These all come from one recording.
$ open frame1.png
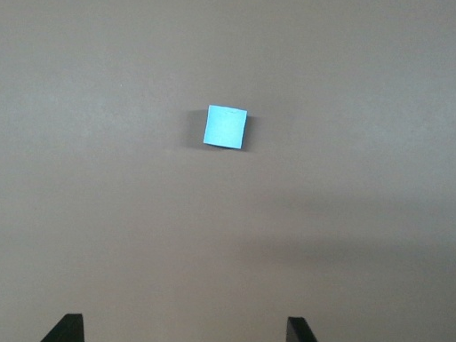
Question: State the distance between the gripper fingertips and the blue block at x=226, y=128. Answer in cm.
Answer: Something like 42.0 centimeters.

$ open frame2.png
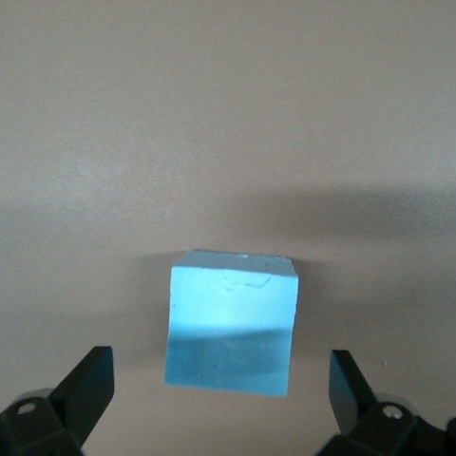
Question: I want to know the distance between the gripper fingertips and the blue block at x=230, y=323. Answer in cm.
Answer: About 2.1 centimeters.

